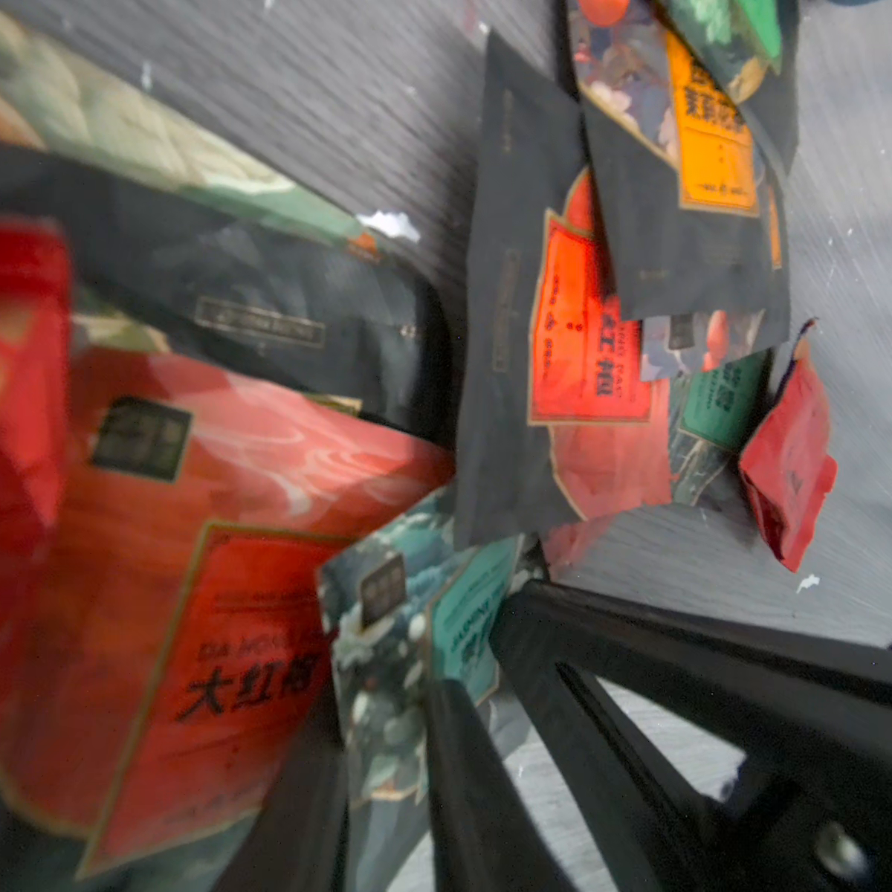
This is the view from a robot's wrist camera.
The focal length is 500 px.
(1) Suppose a depth sensor read the green label at (x=719, y=413) as exactly as far away as the orange label at (x=585, y=382), and the reading for the orange label at (x=585, y=382) was accurate. Was the reading for the green label at (x=719, y=413) too low or too high?
Solution: Too low.
(2) After rotating the photo 90 degrees counterclockwise, is the puffier red sachet at (x=788, y=469) lower or higher than the orange label at (x=585, y=382)?
Solution: Higher.
(3) Viewed from the camera, which direction does the puffier red sachet at (x=788, y=469) move if it trades places with the orange label at (x=585, y=382): right or left?
Solution: Left.
(4) In a depth visualization where nearer surfaces are drawn brighter, which would appear brighter, the orange label at (x=585, y=382) or the puffier red sachet at (x=788, y=469)?
Solution: The orange label.
